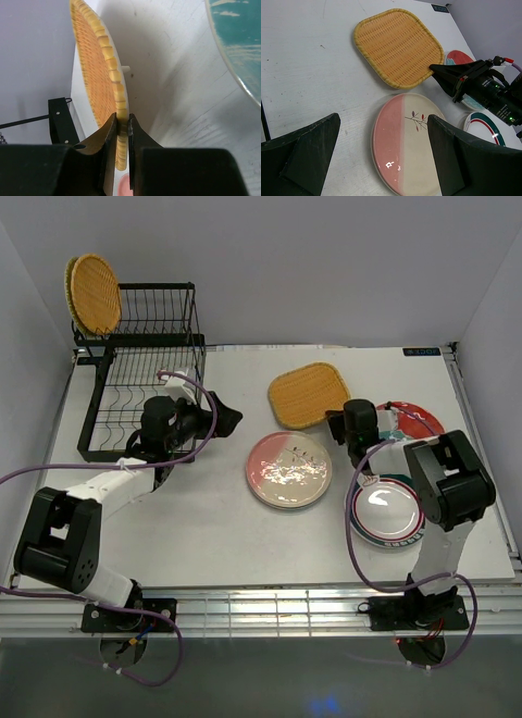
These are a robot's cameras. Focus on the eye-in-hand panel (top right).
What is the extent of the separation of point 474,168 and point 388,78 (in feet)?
0.959

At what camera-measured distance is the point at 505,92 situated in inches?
11.86

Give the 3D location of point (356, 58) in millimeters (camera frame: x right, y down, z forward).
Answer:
(-70, -89, 353)

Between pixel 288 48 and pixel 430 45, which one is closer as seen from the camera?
pixel 288 48

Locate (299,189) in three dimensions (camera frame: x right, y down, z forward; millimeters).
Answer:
(-49, 49, 86)

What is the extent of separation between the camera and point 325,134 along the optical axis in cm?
12.0

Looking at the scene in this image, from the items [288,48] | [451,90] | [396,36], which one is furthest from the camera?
[396,36]

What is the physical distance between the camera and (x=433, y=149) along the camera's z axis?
130 mm

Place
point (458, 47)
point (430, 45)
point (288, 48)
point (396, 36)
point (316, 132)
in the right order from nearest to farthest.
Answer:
point (316, 132), point (288, 48), point (396, 36), point (430, 45), point (458, 47)

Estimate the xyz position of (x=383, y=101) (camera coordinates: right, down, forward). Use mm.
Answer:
(-12, 3, 351)

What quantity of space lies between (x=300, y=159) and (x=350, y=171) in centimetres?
20.3

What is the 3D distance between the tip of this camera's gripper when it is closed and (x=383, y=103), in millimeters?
200

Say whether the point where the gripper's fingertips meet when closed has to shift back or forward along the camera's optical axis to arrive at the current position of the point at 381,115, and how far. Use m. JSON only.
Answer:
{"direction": "forward", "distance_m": 0.156}

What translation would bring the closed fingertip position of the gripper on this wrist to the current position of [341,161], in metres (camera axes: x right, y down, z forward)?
(-0.074, 0.087, 0.117)

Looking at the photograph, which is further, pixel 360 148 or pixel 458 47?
pixel 458 47

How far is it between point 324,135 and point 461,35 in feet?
2.361

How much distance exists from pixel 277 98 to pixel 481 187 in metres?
0.285

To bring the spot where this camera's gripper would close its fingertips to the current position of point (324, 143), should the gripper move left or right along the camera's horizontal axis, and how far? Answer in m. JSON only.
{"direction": "left", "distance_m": 0.042}

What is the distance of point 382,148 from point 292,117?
6.24 inches

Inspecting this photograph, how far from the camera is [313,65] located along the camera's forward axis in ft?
0.982

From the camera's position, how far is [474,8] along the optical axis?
668 mm

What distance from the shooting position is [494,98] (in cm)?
30.8

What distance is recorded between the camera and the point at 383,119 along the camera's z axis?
309 millimetres

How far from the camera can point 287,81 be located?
0.874 ft

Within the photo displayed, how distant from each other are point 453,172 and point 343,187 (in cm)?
22.2

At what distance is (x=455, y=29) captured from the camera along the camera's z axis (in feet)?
2.147
